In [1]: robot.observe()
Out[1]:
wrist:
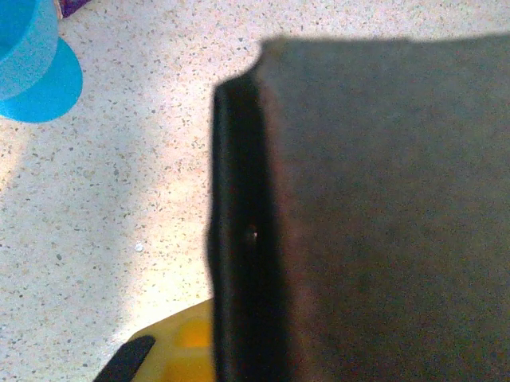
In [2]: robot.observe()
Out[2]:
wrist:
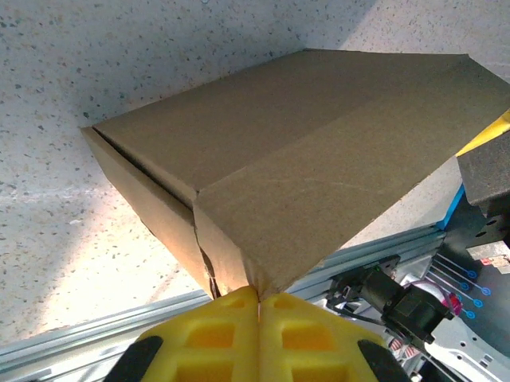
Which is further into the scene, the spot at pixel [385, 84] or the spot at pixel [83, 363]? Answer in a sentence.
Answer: Depth comparison of the spot at pixel [385, 84] and the spot at pixel [83, 363]: the farther is the spot at pixel [83, 363].
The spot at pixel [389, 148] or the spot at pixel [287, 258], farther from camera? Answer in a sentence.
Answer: From the camera's viewpoint, the farther of the spot at pixel [389, 148] and the spot at pixel [287, 258] is the spot at pixel [389, 148].
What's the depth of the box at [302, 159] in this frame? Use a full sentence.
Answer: The distance from the camera to the box at [302, 159] comes out to 116 millimetres.
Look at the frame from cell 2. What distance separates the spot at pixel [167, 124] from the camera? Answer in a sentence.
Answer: The photo places the spot at pixel [167, 124] at a depth of 164 millimetres.
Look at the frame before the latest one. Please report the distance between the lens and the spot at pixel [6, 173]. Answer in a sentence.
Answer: From where the picture was taken, the spot at pixel [6, 173] is about 238 millimetres away.
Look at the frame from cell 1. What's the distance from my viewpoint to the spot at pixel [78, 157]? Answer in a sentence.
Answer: The spot at pixel [78, 157] has a depth from the camera of 257 millimetres.
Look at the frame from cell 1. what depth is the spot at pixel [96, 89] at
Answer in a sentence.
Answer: The camera sees the spot at pixel [96, 89] at a depth of 255 millimetres.
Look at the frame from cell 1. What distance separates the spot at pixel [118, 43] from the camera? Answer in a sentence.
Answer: Seen from the camera, the spot at pixel [118, 43] lies at a depth of 258 millimetres.
